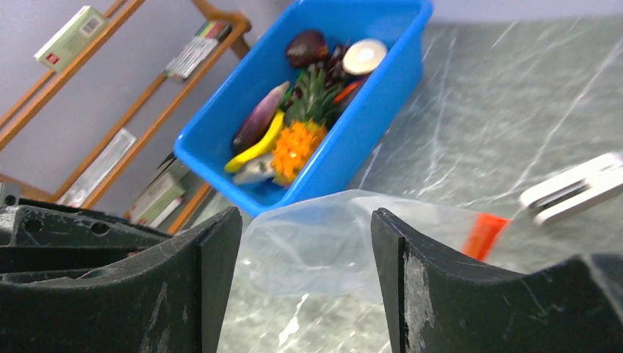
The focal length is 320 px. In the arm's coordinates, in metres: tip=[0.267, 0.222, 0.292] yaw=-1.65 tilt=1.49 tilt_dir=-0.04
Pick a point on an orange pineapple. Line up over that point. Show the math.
Orange pineapple: pixel (312, 113)
Spot straight below the gripper: (424, 321)
Offset right in the image ≈ -0.096 m
Offset up in the image ≈ 0.285 m
Image right, in the arm's axes = (cos(yaw), sin(yaw)) = (cos(-1.65), sin(-1.65)) = (-0.079, -0.997)
Image up, in the arm's axes = (-sin(yaw), cos(yaw)) = (0.997, -0.079)
Move = offset right * image right + offset up * image up = -0.096 * (-0.079, -0.997) + 0.285 * (0.997, -0.079) = (0.292, 0.073) m
Goal = tip + move = (0.267, 0.222) + (0.292, 0.073) = (0.559, 0.295) m
Length of the move = sqrt(0.292^2 + 0.073^2) = 0.301 m
Lined up to begin with (within 0.02 m)? 0.301 >= 0.02, so no
